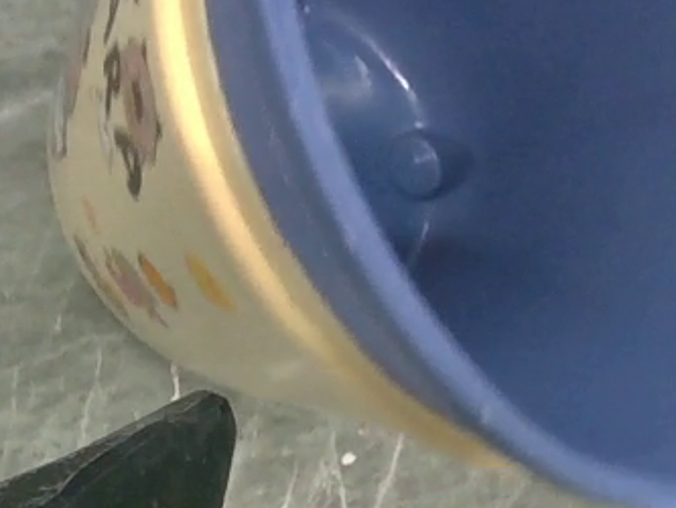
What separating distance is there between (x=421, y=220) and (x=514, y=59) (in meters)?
0.077

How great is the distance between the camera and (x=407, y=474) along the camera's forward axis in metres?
0.463

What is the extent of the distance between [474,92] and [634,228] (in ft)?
0.309

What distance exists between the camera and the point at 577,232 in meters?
0.327

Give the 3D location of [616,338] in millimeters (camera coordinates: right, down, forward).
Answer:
(94, 28, 286)

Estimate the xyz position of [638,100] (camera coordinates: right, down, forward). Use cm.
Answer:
(11.5, -5.9, 32.3)

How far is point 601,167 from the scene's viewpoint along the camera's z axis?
12.99 inches

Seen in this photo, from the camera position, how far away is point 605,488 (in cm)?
16.9

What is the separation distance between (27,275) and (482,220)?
0.647 ft

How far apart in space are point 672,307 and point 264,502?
0.758 feet

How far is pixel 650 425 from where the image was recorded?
241mm

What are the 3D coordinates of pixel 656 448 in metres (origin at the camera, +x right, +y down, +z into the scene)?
(0.086, 0.053, 0.225)

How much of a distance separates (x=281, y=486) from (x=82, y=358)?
0.362 ft

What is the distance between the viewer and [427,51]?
369 mm

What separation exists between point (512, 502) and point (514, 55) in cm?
26.3

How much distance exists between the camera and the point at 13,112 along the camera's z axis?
1.363ft

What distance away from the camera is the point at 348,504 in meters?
0.446

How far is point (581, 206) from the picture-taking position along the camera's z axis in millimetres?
331

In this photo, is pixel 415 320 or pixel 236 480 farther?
pixel 236 480
